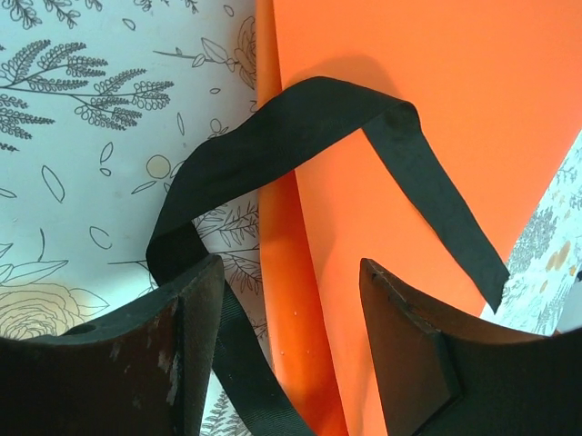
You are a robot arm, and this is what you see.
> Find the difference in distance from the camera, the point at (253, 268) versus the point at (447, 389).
About 11.5 cm.
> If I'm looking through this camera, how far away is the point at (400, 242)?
About 23.0 cm.
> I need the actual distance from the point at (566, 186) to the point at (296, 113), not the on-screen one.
About 42.6 cm.
